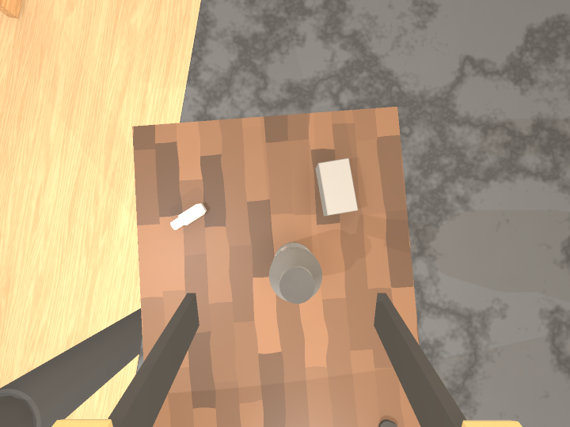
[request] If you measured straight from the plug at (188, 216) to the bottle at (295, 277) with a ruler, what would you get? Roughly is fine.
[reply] roughly 20 cm
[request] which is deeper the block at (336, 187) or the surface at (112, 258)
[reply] the surface at (112, 258)
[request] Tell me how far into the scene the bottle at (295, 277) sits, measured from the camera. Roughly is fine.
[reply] roughly 22 cm
